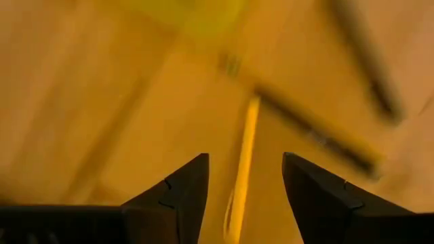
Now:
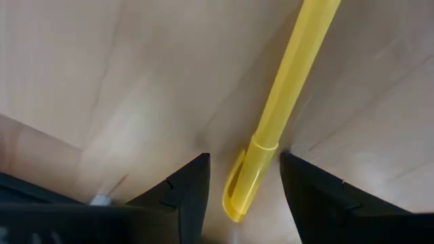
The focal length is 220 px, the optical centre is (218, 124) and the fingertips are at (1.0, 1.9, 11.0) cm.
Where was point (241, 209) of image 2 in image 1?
[237, 237]
